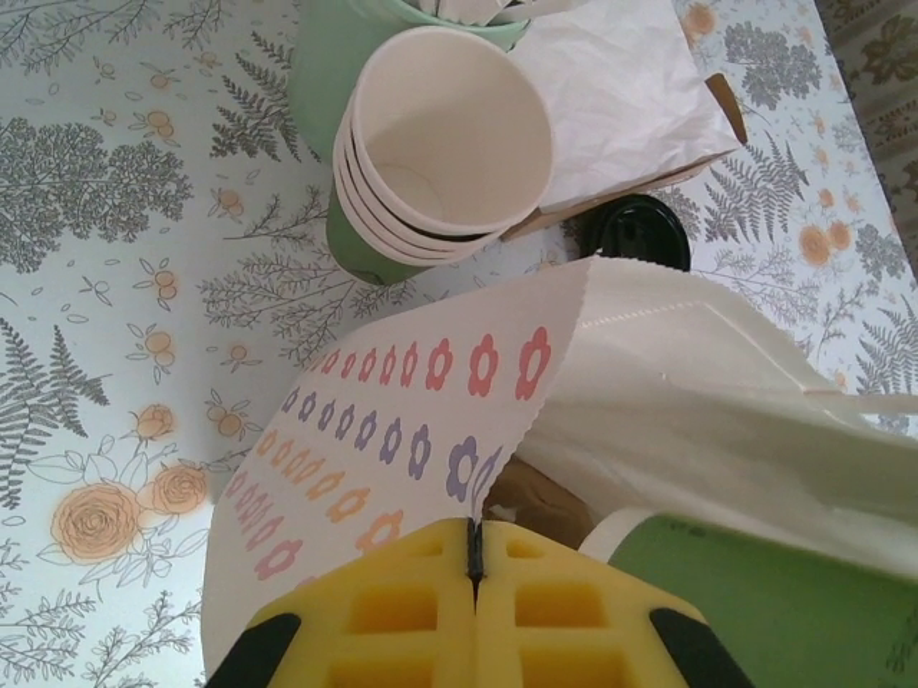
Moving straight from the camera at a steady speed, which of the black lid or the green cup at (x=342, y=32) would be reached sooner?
the green cup
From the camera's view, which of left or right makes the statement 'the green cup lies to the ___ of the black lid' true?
left
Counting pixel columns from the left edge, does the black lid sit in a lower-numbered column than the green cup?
no
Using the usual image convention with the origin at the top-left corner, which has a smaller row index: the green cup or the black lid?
the green cup
